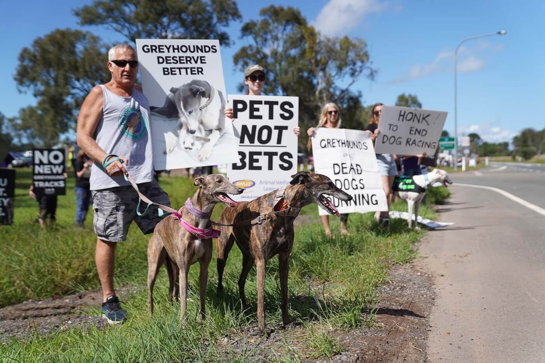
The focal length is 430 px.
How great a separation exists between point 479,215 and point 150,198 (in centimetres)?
832

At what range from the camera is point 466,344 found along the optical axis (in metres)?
3.26

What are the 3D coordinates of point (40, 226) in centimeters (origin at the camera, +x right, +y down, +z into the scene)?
(-411, 80, 768)

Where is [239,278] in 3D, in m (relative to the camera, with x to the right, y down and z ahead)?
(-0.30, 0.89, 3.98)

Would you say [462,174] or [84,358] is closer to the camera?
[84,358]

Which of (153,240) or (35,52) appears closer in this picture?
(153,240)

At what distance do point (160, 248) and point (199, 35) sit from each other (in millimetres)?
35071

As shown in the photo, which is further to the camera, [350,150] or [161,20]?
[161,20]

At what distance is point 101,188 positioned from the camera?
4094 millimetres

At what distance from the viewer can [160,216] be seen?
4.31 metres

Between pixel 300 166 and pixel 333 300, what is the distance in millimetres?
49738

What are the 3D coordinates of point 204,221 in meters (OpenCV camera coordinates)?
(-0.53, 0.31, 3.40)

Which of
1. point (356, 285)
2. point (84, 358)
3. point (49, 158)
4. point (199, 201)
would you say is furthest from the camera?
point (49, 158)

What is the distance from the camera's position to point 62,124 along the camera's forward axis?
3566 centimetres

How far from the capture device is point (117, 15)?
3494 centimetres

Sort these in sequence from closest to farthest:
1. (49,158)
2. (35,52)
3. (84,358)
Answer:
(84,358), (49,158), (35,52)

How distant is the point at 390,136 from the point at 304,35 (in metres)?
37.6

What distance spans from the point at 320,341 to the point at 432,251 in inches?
154

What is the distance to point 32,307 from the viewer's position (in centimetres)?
503

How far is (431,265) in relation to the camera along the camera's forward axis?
5.62m

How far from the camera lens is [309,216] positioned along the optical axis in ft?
37.7

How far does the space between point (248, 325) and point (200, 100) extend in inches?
96.0

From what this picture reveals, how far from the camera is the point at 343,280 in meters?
4.56
